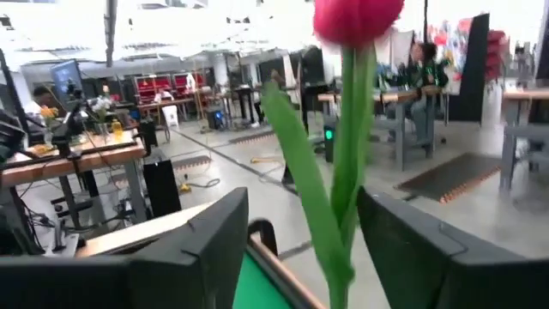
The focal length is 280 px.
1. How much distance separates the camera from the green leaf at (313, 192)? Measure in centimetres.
10.1
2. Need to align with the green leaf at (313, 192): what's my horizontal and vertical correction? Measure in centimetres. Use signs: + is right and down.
0.4, -0.6
